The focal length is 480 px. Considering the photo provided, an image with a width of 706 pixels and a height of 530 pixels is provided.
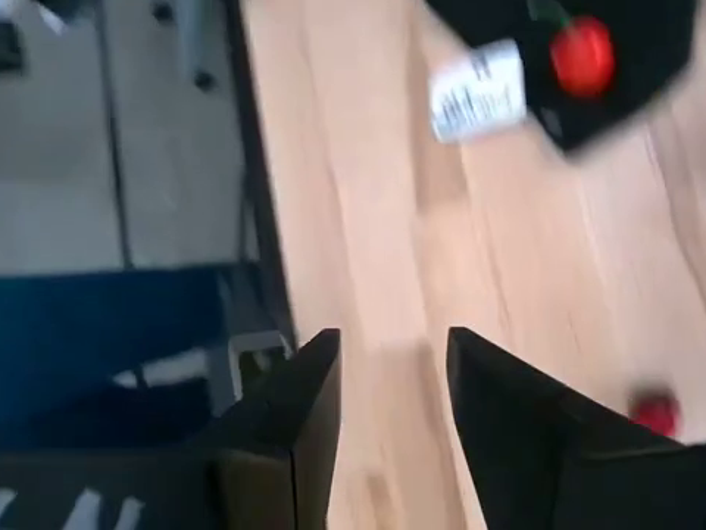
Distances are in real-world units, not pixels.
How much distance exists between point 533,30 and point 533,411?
0.723 ft

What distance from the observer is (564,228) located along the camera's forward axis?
0.743 ft

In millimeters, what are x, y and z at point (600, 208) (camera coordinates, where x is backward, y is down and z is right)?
(-218, -26, 113)

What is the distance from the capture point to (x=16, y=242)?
2631mm

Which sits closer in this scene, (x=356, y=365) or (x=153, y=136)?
(x=356, y=365)

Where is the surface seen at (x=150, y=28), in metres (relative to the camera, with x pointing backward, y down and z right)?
(-1.961, -0.969, -0.831)

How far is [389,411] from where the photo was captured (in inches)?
10.87

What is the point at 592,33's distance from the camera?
0.660 ft

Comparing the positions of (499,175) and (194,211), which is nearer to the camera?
(499,175)

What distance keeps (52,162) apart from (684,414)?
284.5cm

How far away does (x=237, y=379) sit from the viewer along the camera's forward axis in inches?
10.71

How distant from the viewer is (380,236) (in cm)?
28.3

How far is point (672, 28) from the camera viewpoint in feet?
0.651

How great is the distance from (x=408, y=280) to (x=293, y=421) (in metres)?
0.210

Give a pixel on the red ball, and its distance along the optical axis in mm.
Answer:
(583, 55), 204 mm

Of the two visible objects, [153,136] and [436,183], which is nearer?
[436,183]

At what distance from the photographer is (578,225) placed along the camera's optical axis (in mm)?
223

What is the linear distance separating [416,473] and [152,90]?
2.063 m
